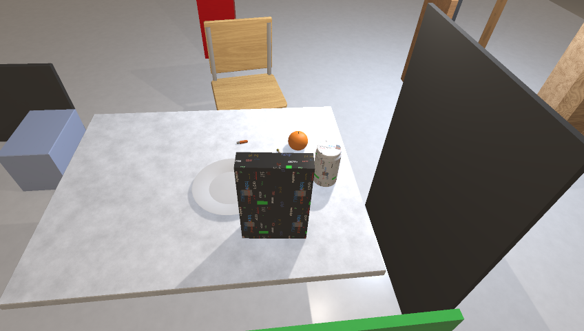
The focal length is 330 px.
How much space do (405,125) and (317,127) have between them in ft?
1.35

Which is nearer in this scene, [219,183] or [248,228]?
[248,228]

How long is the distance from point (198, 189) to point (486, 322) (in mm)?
1539

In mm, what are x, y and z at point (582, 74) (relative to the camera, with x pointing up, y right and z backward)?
(470, 1495, -1709)

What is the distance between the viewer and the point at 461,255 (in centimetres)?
113.9

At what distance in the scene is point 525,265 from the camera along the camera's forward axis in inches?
73.74

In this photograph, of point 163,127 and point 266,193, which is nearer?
point 266,193

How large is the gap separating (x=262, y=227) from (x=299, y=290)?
875 millimetres

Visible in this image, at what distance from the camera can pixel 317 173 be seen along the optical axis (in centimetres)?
115.1

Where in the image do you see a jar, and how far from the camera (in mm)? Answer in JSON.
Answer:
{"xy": [327, 163], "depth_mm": 1097}

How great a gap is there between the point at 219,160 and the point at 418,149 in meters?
0.82

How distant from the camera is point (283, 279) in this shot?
36.75 inches

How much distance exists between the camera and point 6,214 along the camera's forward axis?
1976 millimetres

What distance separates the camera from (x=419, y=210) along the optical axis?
1.41m

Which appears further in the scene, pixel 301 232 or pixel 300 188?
pixel 301 232

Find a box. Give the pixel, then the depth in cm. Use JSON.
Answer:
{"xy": [274, 194], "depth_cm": 87.6}

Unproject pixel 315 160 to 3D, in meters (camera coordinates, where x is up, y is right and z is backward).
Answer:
(0.018, 0.081, -1.128)

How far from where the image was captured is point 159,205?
109.7 centimetres

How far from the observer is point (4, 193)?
6.838 feet
